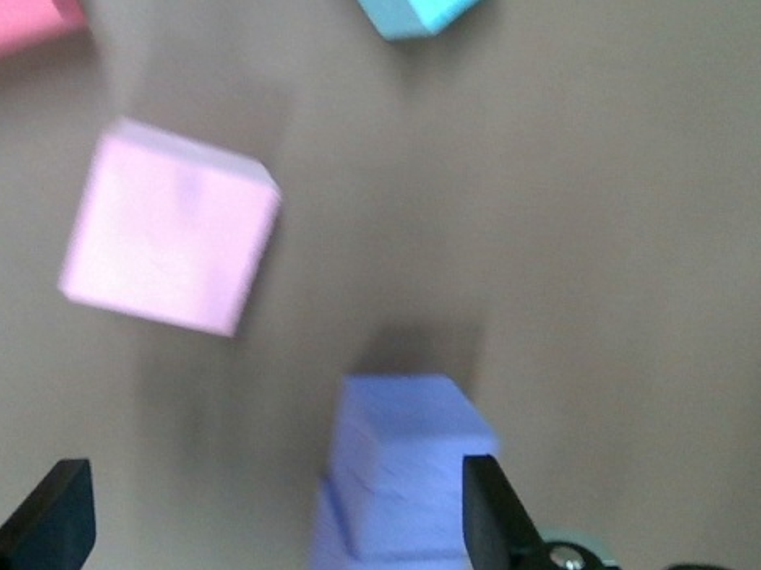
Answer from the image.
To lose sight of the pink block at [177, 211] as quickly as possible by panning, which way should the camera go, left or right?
Right
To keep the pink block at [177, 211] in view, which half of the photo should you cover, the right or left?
Right
